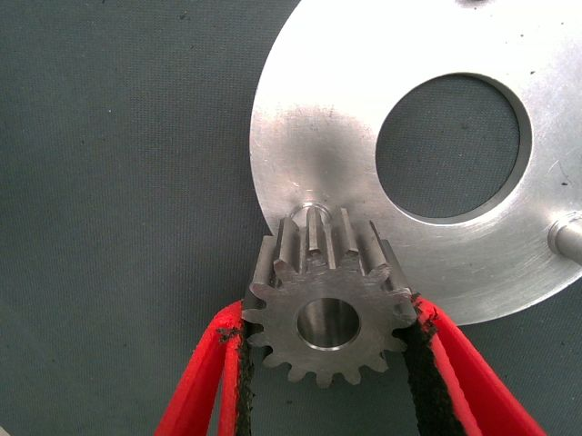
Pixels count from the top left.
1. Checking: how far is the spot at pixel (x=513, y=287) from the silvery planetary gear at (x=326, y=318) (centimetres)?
~8.3 centimeters.
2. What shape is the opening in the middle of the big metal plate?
Round
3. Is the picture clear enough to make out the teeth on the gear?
Yes, the gear's teeth are clearly visible.
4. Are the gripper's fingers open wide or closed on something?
They are closed around a metal gear.
